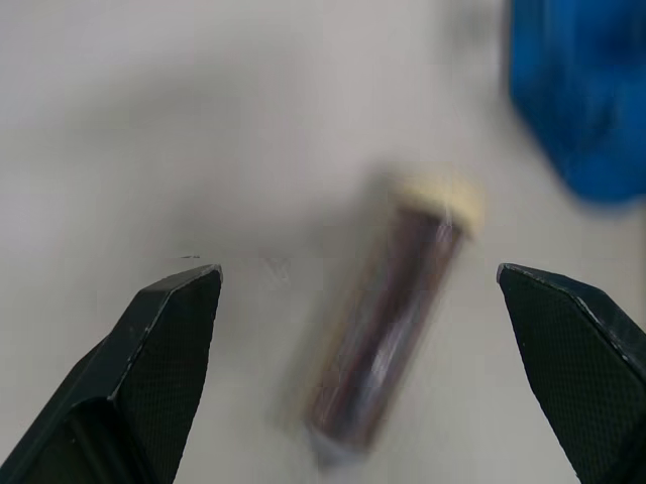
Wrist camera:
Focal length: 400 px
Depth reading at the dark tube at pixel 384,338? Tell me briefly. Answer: 0.143 m.
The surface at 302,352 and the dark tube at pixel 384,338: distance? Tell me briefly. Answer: About 0.038 m, straight-line.
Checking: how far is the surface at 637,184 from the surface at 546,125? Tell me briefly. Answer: 0.039 m
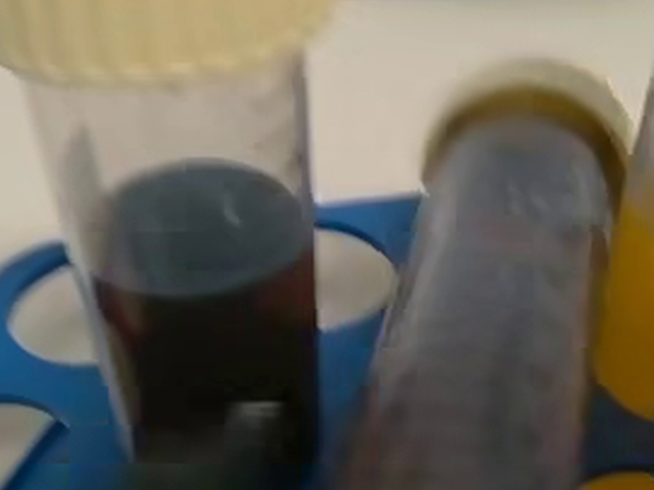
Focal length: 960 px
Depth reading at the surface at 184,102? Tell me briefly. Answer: 0.087 m.
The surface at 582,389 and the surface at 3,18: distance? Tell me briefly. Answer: About 0.075 m, straight-line.
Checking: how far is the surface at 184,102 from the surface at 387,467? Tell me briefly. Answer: 0.044 m
